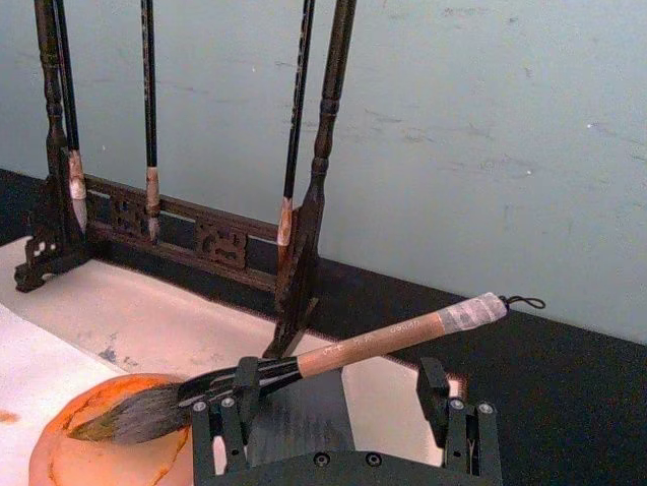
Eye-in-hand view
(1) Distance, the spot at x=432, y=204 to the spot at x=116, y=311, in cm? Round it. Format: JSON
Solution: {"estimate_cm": 34}
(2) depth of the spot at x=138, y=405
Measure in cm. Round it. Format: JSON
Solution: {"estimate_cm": 22}
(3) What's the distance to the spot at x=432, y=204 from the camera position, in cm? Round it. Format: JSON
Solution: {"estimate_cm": 45}
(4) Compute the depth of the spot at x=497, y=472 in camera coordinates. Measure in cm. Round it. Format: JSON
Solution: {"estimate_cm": 11}
